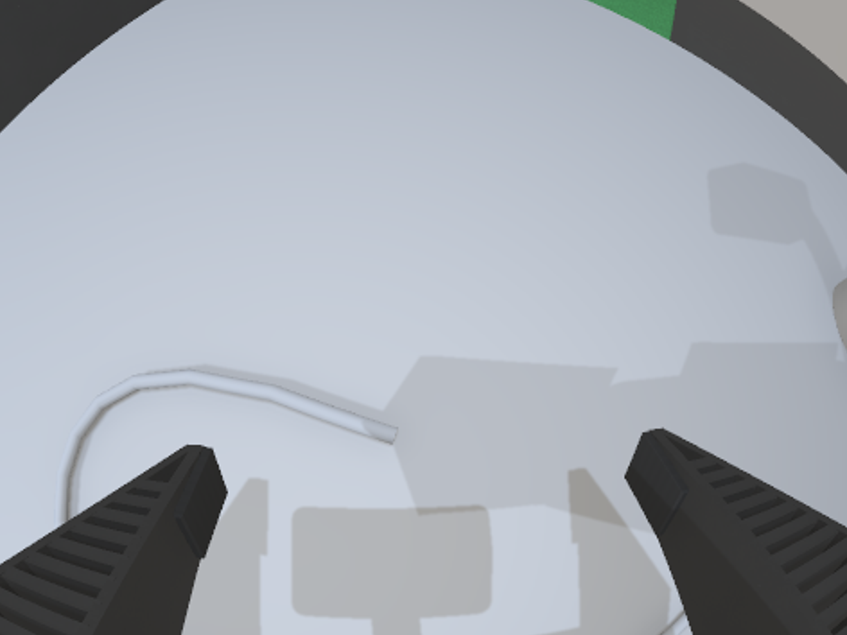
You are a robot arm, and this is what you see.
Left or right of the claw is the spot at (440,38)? right
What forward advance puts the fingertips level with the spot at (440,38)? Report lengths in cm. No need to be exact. 21 cm
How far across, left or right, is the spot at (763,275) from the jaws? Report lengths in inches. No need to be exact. right: 7 in
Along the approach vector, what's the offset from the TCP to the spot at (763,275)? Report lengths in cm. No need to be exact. 9 cm
